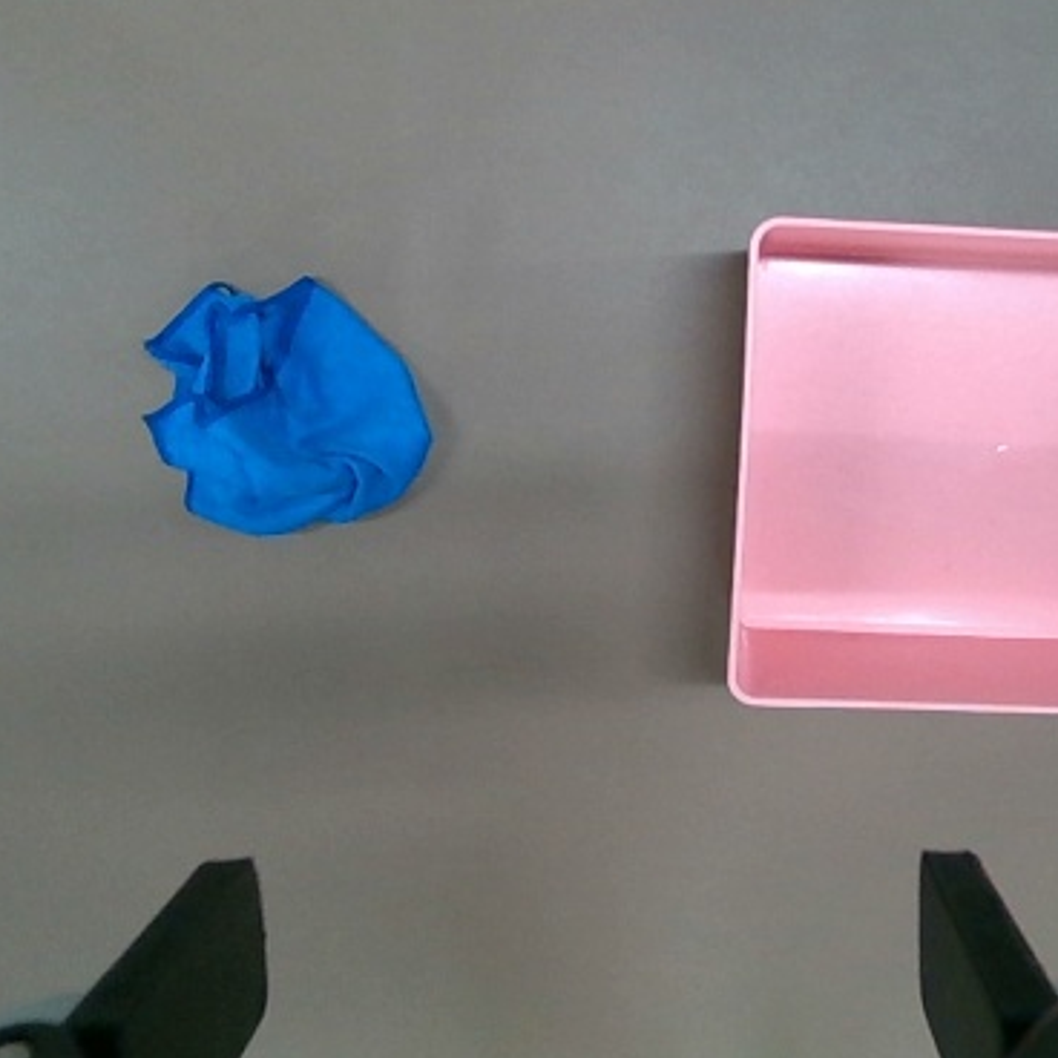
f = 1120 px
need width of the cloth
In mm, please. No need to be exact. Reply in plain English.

The cloth is approximately 151 mm in width.

